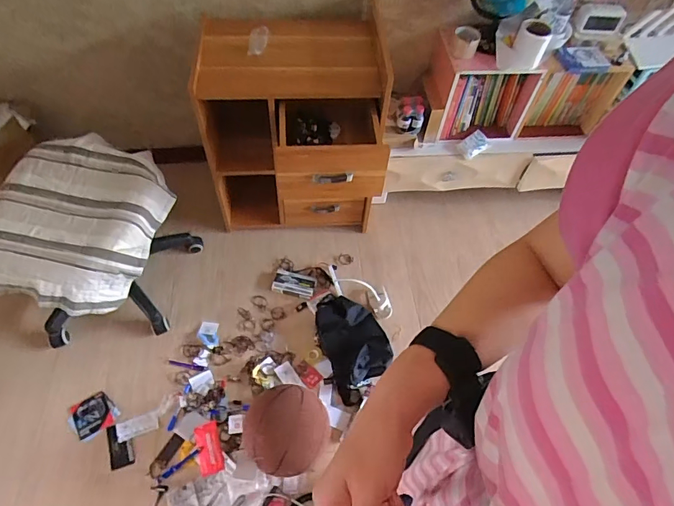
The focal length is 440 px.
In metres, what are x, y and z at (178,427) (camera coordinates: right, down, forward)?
(-0.461, 0.508, 1.278)

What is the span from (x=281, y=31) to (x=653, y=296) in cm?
131.6

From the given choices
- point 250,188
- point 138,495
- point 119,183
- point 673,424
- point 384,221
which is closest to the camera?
point 673,424

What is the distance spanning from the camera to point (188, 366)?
54.56 inches

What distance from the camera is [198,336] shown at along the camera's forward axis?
144.1cm

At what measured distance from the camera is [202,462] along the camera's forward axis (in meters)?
1.239

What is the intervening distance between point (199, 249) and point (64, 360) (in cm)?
54.1

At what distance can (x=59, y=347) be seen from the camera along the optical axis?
4.493 ft

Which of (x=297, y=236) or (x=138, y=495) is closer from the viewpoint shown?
(x=138, y=495)

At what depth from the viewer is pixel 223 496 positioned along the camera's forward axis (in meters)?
1.173

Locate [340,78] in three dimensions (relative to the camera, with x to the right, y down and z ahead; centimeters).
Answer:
(0.8, -49.2, 123.4)

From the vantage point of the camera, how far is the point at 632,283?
246mm

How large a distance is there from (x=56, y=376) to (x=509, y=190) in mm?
1728

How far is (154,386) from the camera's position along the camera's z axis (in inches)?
52.78

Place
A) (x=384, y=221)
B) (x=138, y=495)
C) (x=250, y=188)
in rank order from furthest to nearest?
(x=384, y=221)
(x=250, y=188)
(x=138, y=495)

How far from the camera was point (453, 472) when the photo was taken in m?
0.419

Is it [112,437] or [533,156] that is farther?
[533,156]

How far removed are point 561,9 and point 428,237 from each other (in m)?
0.857

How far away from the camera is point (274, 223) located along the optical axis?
5.594 feet

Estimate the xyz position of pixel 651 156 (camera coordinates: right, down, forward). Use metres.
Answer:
(0.187, -0.057, 0.261)

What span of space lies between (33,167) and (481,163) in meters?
1.447

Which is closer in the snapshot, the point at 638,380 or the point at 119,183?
the point at 638,380

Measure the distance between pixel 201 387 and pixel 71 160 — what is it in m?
0.781
